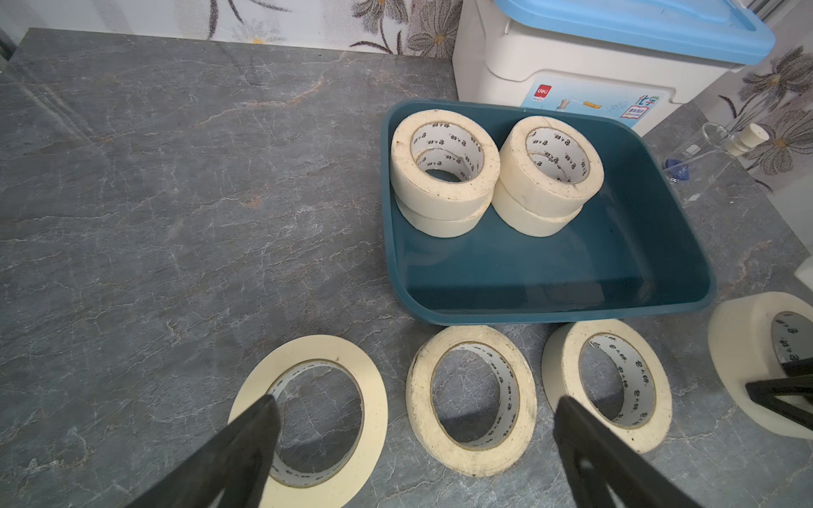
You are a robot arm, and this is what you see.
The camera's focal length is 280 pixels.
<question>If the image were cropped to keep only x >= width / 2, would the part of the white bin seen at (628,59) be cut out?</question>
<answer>No.</answer>
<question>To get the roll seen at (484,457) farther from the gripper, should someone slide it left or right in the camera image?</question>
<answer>Right.</answer>
